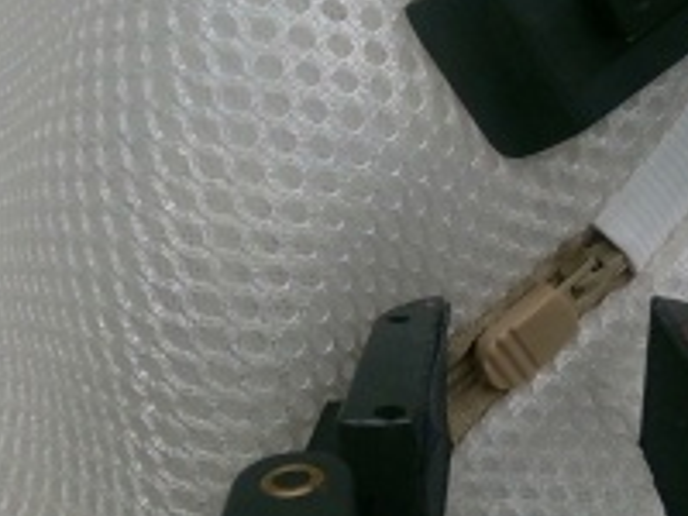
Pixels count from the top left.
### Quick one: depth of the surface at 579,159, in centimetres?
10.1 centimetres

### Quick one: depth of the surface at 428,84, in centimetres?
9.4 centimetres

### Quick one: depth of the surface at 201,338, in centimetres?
11.1 centimetres

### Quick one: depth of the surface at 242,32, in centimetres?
10.1 centimetres

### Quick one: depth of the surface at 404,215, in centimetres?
9.9 centimetres

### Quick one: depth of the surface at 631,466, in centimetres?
10.6 centimetres

